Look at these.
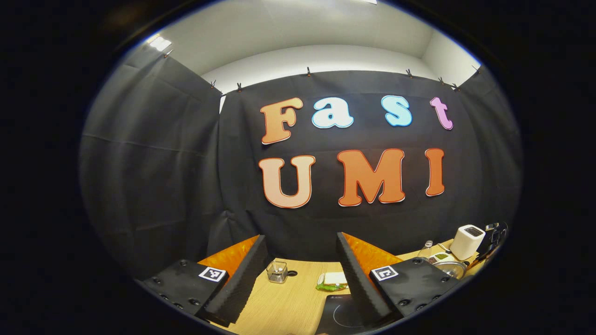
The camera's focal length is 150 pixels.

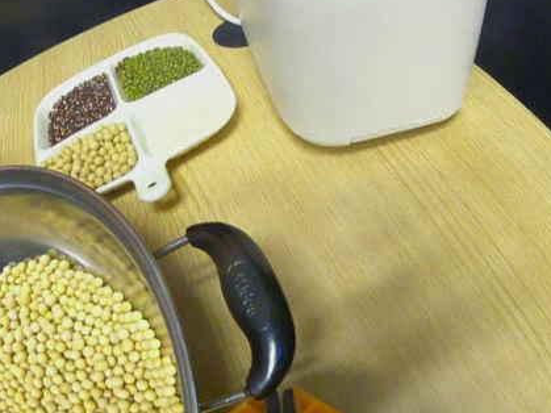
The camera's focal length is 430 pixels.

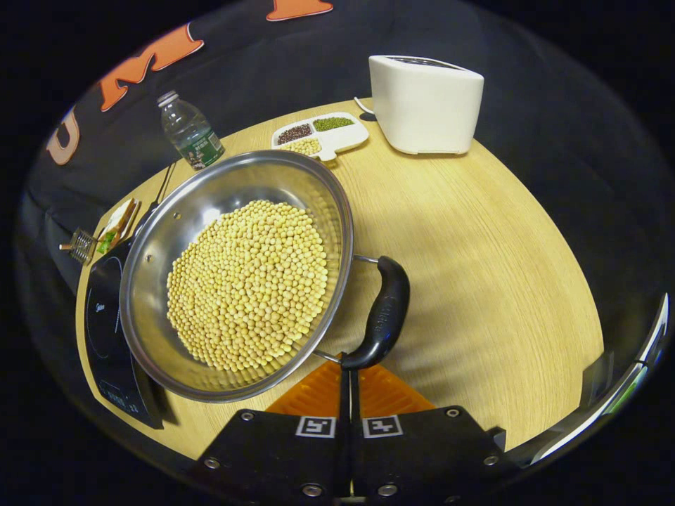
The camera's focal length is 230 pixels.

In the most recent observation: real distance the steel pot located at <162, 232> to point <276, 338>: 8 inches
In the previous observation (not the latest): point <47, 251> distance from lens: 9 inches
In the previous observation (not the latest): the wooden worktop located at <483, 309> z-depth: 7 inches
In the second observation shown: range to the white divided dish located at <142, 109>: 11 inches
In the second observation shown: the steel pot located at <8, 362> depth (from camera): 8 inches
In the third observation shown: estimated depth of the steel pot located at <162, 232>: 9 inches
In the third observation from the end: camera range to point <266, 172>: 30 inches
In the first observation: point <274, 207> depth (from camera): 30 inches
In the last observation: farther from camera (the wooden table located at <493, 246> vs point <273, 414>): the wooden table located at <493, 246>
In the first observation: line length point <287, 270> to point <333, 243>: 11 inches
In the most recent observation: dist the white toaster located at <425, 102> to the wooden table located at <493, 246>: 8 inches
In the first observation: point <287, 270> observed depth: 22 inches
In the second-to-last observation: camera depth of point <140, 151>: 10 inches
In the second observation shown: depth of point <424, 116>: 9 inches
